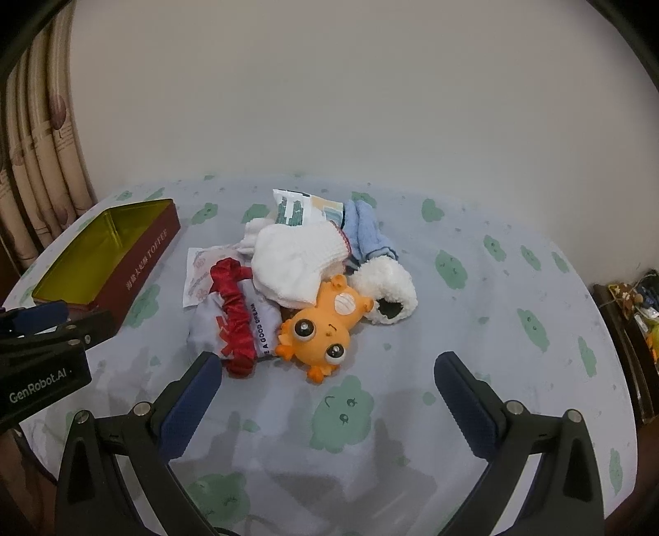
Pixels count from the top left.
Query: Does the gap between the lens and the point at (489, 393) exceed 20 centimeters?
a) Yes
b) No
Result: b
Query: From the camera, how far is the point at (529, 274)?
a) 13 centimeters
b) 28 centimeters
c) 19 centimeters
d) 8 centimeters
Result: b
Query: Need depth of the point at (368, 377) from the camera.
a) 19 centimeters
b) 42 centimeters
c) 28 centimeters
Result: a
